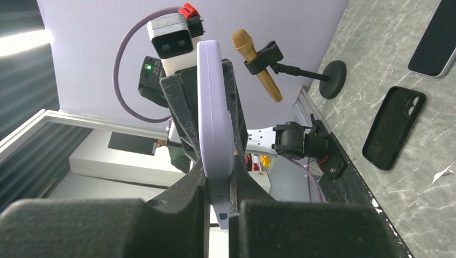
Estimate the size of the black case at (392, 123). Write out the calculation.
Physical size ≈ 15.3 cm
Opposite edges: (372, 163), (410, 89)
Apparent size = √((410 - 372)² + (163 - 89)²) = 83 px
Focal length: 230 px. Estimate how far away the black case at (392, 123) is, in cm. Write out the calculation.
Distance from the camera = focal length · physical size / apparent size = 230 · 15.3 / 83 = 42.4 cm
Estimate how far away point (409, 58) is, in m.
0.425
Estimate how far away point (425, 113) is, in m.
0.376
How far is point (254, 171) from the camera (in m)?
1.059
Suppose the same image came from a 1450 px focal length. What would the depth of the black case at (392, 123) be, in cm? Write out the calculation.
Distance from the camera = focal length · physical size / apparent size = 1450 · 15.3 / 83 = 267.3 cm
